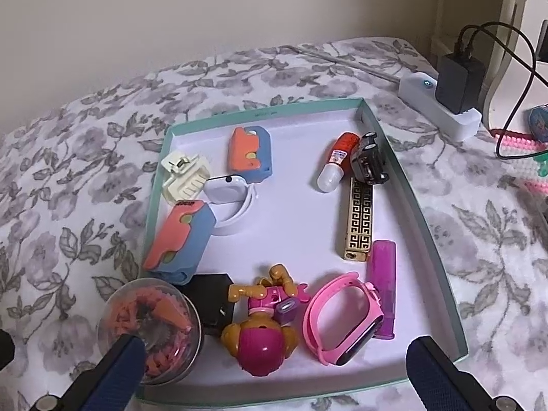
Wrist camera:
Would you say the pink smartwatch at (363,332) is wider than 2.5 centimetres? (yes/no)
yes

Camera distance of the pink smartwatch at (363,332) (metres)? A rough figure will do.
0.19

